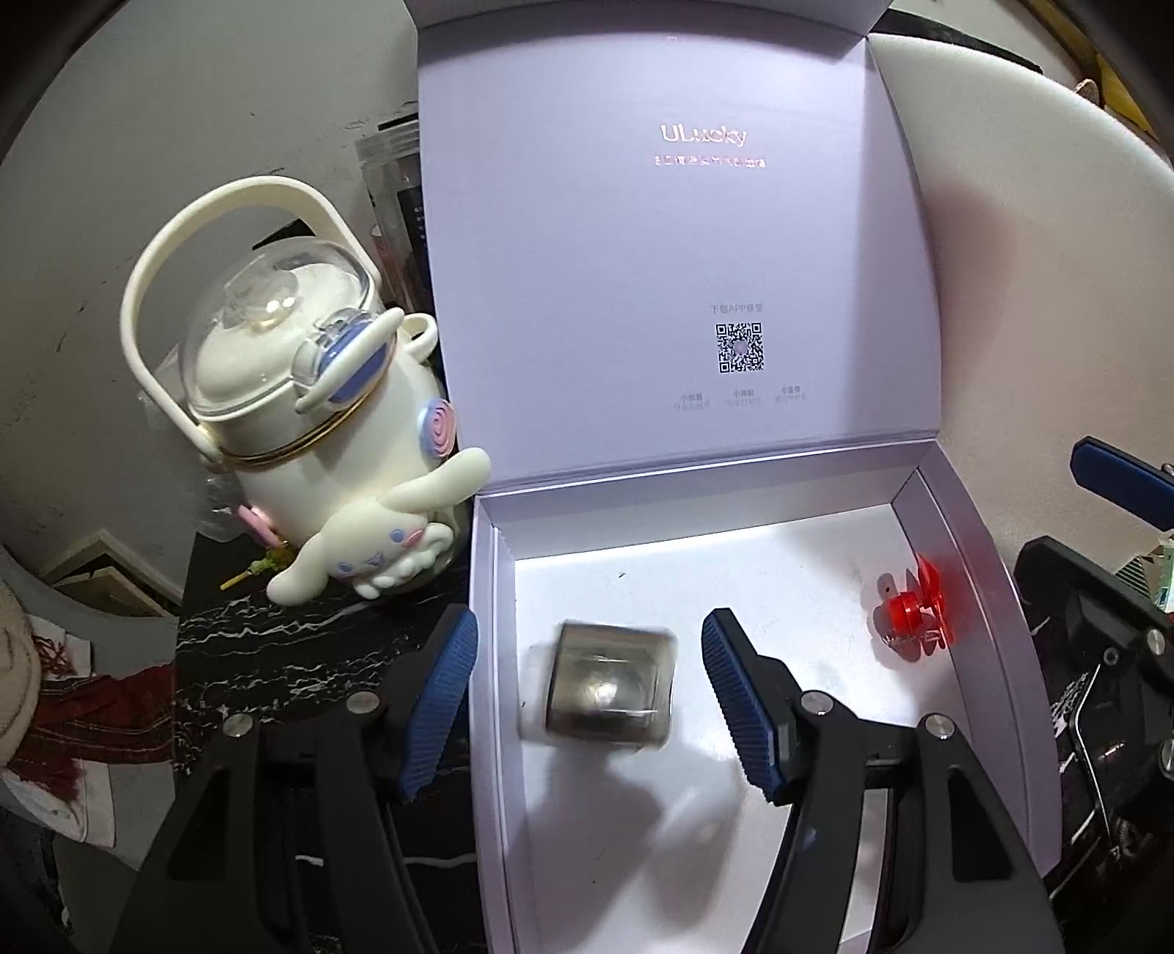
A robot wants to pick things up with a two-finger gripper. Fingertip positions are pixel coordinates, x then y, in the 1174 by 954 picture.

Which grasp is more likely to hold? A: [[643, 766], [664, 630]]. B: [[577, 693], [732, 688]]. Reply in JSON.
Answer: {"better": "A", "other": "finger_hits_object"}

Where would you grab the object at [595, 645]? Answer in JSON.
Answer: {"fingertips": [[608, 787], [644, 607]]}

